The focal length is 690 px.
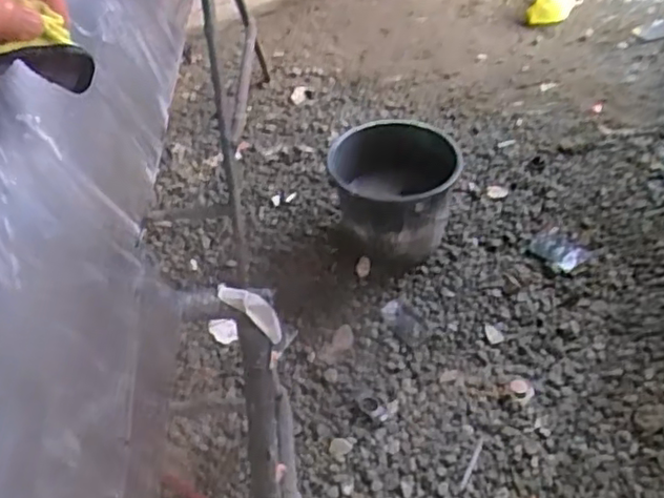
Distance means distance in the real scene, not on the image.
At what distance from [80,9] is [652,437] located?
109.9 centimetres

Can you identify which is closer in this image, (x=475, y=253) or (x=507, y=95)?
(x=475, y=253)

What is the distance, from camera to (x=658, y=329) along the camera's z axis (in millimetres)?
1339

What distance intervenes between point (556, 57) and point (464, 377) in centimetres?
122.6

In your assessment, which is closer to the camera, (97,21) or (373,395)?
(97,21)

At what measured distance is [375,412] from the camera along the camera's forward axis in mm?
1240

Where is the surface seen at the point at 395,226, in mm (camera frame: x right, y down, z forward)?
(127, -45, 1375)

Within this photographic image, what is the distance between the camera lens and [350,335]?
4.531 feet

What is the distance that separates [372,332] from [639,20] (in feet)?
5.017

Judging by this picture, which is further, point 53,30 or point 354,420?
point 354,420

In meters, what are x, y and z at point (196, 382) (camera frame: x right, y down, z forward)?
(-0.258, 0.256, 1.320)

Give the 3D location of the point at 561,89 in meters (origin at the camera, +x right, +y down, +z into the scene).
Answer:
(0.653, -0.452, 1.963)

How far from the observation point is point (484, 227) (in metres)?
1.561

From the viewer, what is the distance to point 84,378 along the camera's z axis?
471 millimetres

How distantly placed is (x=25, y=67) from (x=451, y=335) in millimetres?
1038

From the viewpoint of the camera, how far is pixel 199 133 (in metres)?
1.867

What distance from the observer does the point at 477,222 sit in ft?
5.175

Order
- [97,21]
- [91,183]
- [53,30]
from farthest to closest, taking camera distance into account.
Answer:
[97,21]
[91,183]
[53,30]

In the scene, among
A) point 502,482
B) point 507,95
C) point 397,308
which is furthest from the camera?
point 507,95

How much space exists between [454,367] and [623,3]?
1673 millimetres

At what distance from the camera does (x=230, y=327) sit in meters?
1.387

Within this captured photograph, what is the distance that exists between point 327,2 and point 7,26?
212.2 centimetres

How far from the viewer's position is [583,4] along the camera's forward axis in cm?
230.2
